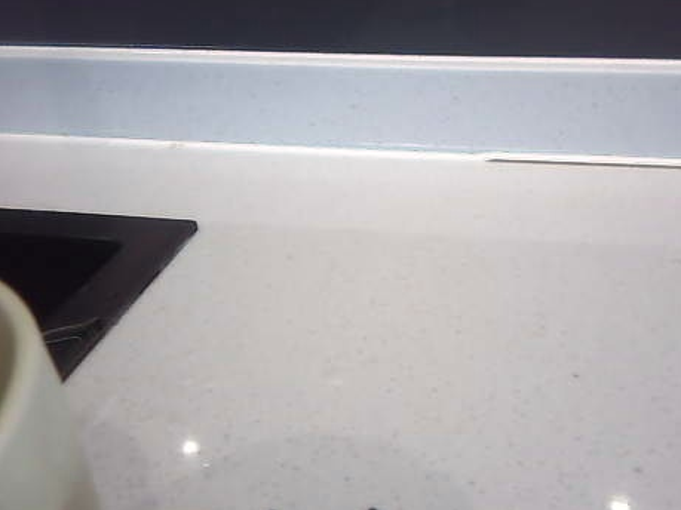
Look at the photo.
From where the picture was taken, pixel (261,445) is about 20.6 centimetres away.
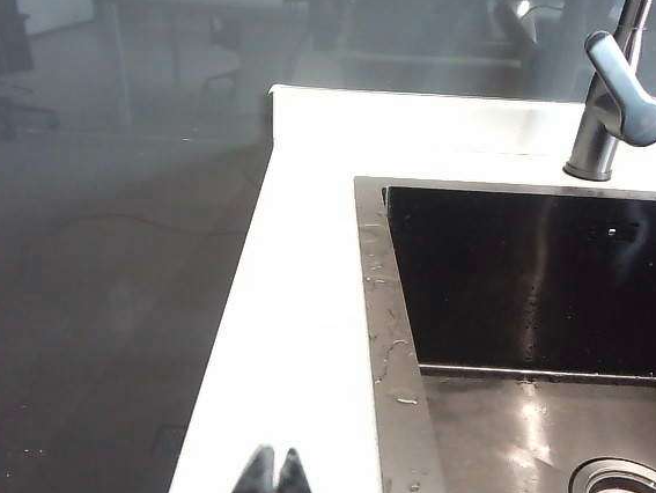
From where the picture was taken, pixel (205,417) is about 22.2 centimetres away.
